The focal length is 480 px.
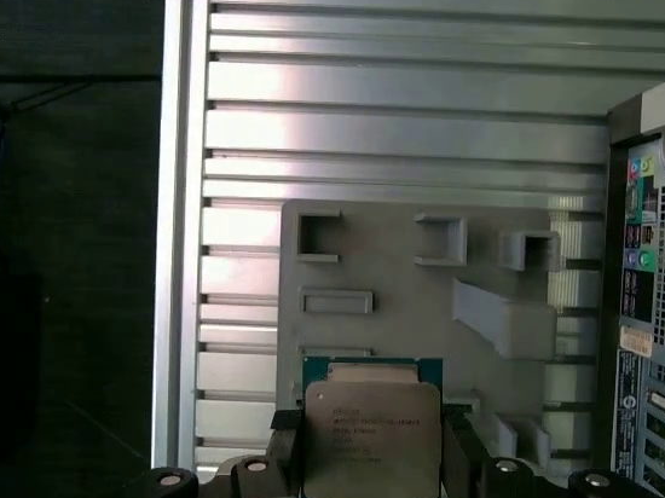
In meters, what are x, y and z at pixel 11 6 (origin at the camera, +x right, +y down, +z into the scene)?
(-0.832, -0.629, 1.237)

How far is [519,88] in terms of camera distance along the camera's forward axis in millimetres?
387

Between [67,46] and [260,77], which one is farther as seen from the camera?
[67,46]

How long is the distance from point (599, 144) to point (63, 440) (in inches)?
54.60

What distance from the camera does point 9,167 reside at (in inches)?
49.01

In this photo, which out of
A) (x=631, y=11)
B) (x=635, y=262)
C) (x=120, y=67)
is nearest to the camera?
(x=635, y=262)

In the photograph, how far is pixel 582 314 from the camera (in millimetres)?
393

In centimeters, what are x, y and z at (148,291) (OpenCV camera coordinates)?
(-47.2, 11.0, 123.9)

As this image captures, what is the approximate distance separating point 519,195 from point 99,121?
3.829 feet

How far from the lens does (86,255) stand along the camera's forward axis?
1244 millimetres

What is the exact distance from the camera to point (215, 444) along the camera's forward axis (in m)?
0.403

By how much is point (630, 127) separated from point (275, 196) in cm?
27.5

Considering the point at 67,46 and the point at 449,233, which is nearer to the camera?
the point at 449,233

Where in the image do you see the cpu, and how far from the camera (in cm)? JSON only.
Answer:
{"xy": [371, 446], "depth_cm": 15.0}

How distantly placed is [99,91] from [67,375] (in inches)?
29.02

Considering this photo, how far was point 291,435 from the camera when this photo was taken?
13.6 cm

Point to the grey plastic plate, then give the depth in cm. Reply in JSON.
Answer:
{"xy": [405, 296], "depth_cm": 38.8}

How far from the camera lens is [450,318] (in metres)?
0.388

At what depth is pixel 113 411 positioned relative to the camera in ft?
4.086
